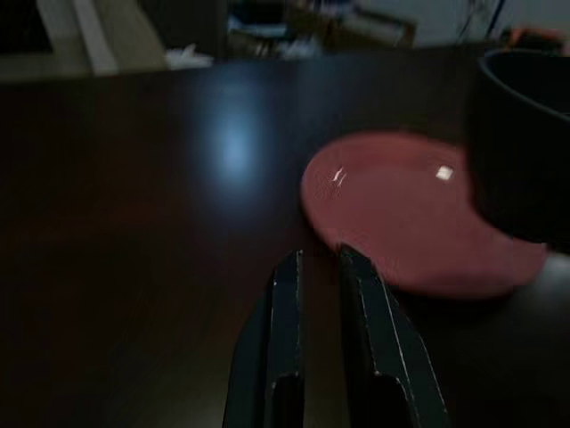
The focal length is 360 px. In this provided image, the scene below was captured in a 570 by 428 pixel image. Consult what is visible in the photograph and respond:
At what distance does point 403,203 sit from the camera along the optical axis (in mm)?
330

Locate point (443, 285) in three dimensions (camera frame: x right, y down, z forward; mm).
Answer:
(104, 50, 247)

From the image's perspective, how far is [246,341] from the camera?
7.3cm

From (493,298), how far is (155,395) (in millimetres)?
223

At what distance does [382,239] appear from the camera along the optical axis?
29.0 centimetres

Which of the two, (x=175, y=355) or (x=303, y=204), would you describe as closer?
(x=175, y=355)

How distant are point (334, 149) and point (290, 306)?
30.5 cm

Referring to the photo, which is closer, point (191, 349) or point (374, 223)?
point (191, 349)

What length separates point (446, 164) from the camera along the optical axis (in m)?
0.380

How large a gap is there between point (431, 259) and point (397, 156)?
140 millimetres

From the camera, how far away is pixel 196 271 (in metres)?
0.254

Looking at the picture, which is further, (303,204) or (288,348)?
(303,204)

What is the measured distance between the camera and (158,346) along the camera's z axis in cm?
21.2

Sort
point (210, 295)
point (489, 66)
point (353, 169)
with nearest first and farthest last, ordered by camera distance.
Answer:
point (489, 66) → point (210, 295) → point (353, 169)

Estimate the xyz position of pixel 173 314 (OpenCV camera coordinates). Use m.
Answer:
(-0.073, 0.064, 0.228)

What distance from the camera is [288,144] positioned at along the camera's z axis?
398 millimetres

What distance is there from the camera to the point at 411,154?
0.383 m

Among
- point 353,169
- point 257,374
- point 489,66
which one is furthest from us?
point 353,169

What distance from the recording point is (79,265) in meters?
0.249

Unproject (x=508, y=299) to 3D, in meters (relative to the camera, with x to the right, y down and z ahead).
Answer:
(0.152, 0.061, 0.253)

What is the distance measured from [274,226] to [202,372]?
0.412 feet

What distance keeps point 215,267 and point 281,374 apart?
0.201m
